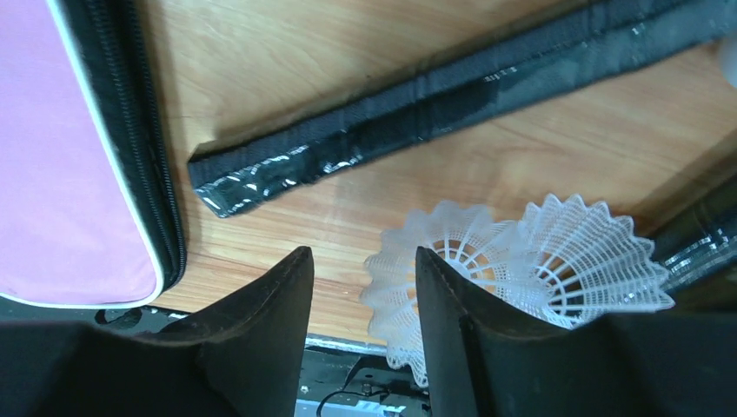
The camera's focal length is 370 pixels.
1. What is the separation between the fingertips and the white shuttlecock @ x=597, y=271? (Unit: millimetres) No need to be exact. Use a full sentence.
The distance separating the white shuttlecock @ x=597, y=271 from the fingertips is 113 mm.
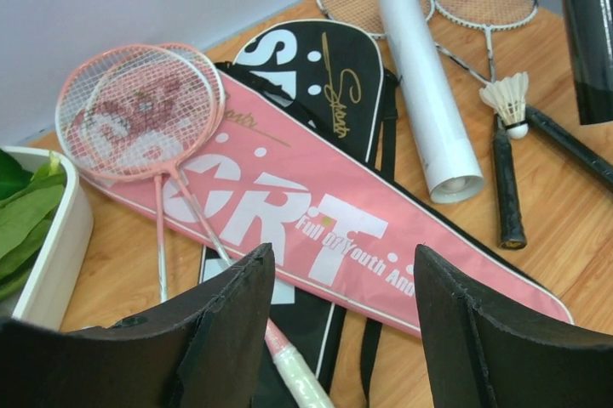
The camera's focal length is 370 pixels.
2. What is the separation between the fingertips and the shuttlecock? (Unit: millimetres) No need to be exact. Use a full sentence.
The distance separating the shuttlecock from the fingertips is 443 mm.
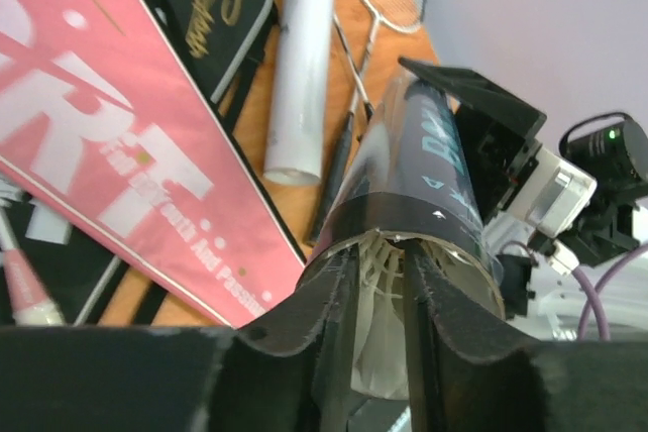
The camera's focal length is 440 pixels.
3. What is the separation between the fingertips and the white tube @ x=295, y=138? (Unit: millimetres) No need to be exact. Use a full sentence.
The distance separating the white tube from the fingertips is 368 mm.
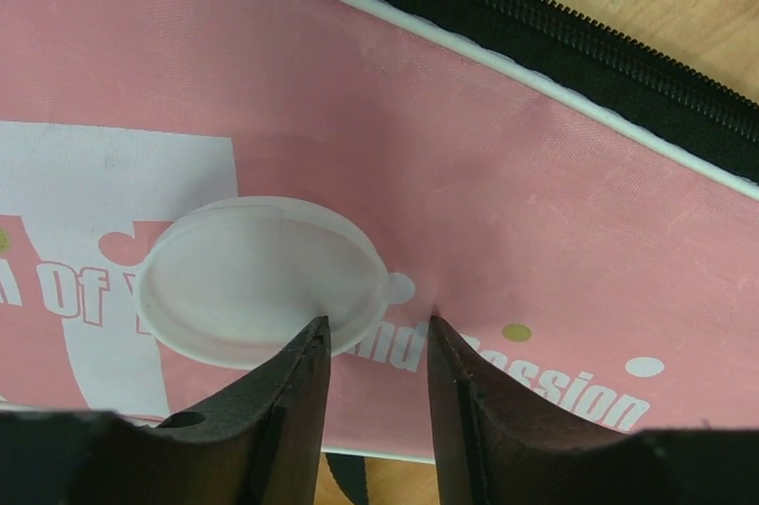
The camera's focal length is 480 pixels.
4. What is the separation between the fingertips and the thin white round lid? (Unit: millimetres) No need to be exact. Use a full sentence.
The distance separating the thin white round lid from the fingertips is 42 mm.
